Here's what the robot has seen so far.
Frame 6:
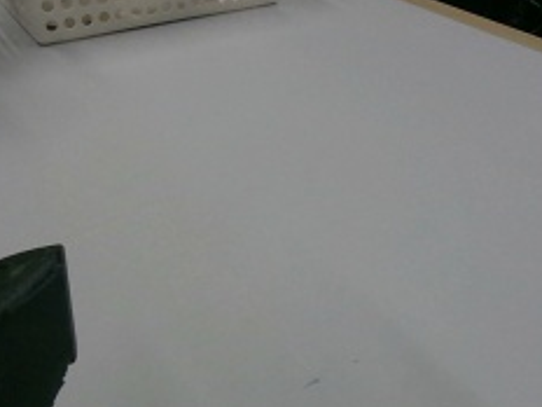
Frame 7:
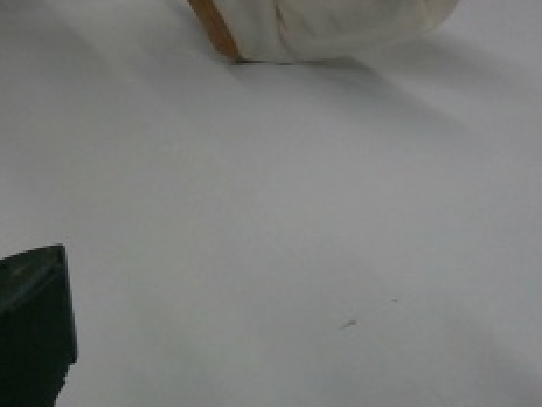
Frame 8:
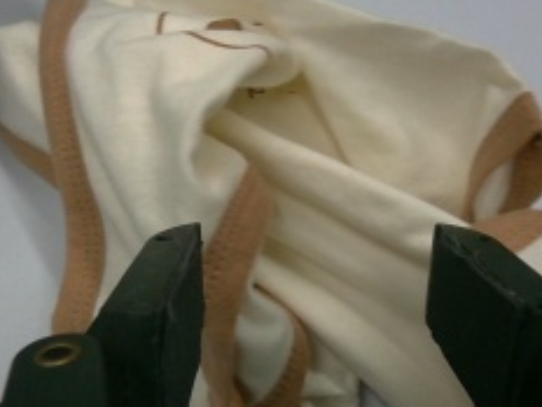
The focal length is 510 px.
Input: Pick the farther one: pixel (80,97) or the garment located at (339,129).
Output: the garment located at (339,129)
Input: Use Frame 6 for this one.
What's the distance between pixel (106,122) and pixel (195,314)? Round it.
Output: 17 centimeters
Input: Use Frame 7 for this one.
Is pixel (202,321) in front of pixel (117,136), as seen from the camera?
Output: yes
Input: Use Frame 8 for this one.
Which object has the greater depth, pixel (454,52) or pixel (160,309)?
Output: pixel (454,52)
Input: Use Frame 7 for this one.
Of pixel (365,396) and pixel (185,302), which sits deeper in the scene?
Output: pixel (185,302)
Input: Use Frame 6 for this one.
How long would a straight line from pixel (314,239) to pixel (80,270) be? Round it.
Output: 11 centimeters
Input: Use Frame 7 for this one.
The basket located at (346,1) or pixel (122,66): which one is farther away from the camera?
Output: pixel (122,66)
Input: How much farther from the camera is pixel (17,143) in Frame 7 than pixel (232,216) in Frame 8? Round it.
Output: 13 centimeters
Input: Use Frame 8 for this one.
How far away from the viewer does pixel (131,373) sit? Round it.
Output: 7 centimeters
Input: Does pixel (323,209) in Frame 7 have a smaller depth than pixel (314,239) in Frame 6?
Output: yes
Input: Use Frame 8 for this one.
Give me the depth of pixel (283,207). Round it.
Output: 14 centimeters
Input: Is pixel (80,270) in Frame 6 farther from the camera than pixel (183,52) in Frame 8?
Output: yes
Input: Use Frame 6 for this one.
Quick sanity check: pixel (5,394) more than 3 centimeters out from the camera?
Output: yes
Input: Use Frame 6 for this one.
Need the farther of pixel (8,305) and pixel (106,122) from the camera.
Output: pixel (106,122)
